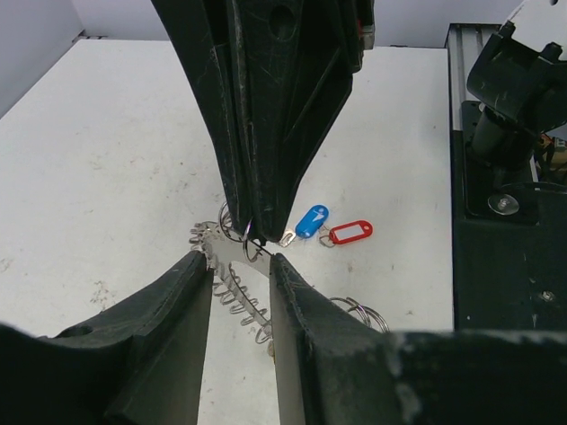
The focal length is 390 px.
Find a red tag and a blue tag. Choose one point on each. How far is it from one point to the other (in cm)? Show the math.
Red tag: at (357, 230), depth ≈ 42.4 cm
Blue tag: at (306, 228), depth ≈ 43.2 cm
Difference in the image plane ≈ 5.4 cm
Depth difference = 43.2 - 42.4 = 0.8 cm
Total distance = sqrt(difference in the image plane^2 + depth difference^2) = sqrt(5.4^2 + 0.8^2) = 5.5 cm
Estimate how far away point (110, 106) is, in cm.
63.6
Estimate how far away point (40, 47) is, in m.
0.758
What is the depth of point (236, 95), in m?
0.131
